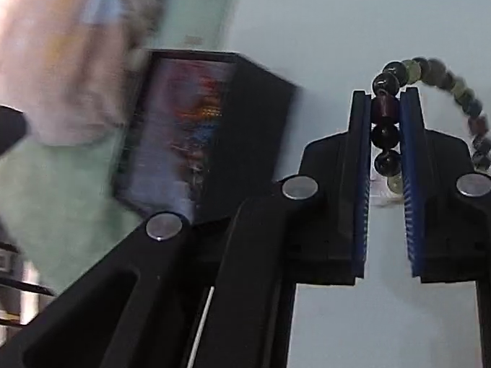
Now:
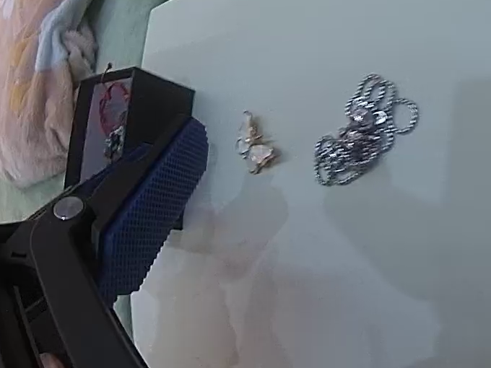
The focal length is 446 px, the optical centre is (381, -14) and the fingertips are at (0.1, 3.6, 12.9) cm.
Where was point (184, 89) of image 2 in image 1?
[288, 84]
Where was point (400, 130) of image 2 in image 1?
out of view
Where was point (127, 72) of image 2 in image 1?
[218, 56]
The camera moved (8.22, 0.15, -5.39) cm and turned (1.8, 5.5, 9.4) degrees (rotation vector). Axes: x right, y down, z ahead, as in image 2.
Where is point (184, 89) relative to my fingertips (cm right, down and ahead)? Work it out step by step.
Match in image 1: (288, 84)
Lens distortion: too large to triangulate
Depth by eye ≈ 32.2 cm
Right of the camera ≈ -15.6 cm
Down from the camera ≈ 8.1 cm
From the fingertips = (right, down, depth) − fingertips = (-15.6, 8.1, 32.2) − (0.1, 3.6, 12.9) = (-15.7, 4.5, 19.3) cm
Between the fingers? no
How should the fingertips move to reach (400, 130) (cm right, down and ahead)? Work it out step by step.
Match in image 1: out of view, so can't triangulate
Depth by eye ≈ 22.9 cm
Right of the camera ≈ 1.0 cm
Down from the camera ≈ 7.7 cm
From the fingertips = (right, down, depth) − fingertips = (1.0, 7.7, 22.9) − (0.1, 3.6, 12.9) = (0.9, 4.1, 10.0) cm
Between the fingers? no
